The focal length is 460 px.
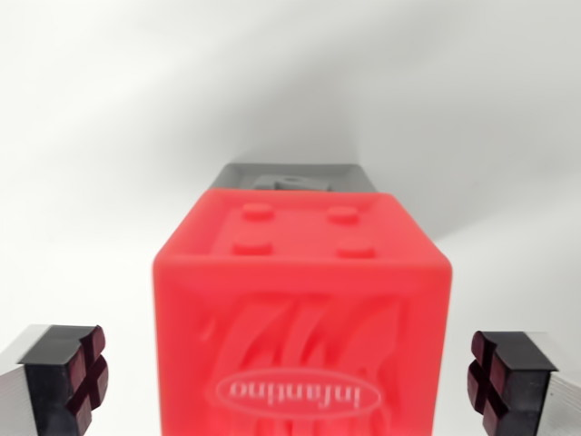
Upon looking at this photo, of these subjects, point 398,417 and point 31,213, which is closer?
point 398,417

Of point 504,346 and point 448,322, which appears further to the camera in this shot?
point 448,322

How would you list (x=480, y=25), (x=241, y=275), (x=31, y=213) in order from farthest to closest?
(x=31, y=213) → (x=480, y=25) → (x=241, y=275)

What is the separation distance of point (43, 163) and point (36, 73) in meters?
0.034

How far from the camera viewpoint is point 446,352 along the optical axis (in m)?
0.211

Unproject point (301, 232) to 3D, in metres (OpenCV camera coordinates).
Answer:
(0.001, 0.003, 0.104)

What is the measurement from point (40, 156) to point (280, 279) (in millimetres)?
145

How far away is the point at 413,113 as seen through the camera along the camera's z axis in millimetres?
179

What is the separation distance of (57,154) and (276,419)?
5.72 inches

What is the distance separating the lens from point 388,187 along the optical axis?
0.617ft

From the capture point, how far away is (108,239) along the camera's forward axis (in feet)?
0.638

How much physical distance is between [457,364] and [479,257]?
0.053 metres

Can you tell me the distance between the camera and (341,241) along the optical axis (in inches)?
3.79

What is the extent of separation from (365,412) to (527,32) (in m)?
0.151

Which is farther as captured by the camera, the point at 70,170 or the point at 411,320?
the point at 70,170

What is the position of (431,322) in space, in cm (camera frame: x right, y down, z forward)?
(2.5, 1.9, 8.7)

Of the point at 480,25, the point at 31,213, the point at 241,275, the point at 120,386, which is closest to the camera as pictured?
the point at 241,275

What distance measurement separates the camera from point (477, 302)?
0.667 feet

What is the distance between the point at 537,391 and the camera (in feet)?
0.296

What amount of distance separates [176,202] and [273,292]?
0.116 m

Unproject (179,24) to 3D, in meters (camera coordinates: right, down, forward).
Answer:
(-0.043, -0.072, 0.170)

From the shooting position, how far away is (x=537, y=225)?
193mm

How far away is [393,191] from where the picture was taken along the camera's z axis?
0.188m
